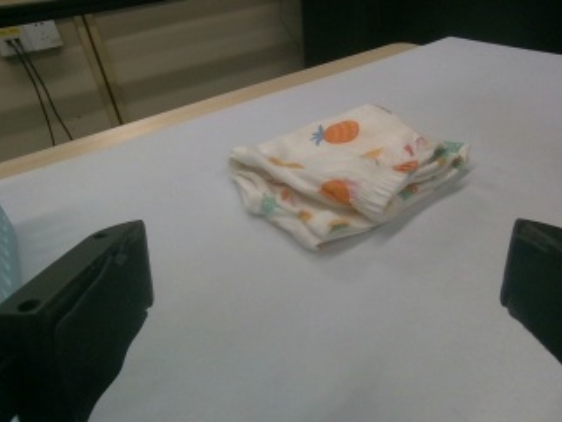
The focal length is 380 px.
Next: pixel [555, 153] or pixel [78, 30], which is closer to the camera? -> pixel [555, 153]
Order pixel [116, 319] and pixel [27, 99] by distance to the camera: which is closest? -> pixel [116, 319]
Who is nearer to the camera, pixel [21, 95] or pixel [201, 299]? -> pixel [201, 299]
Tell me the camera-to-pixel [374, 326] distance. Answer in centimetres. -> 18.8
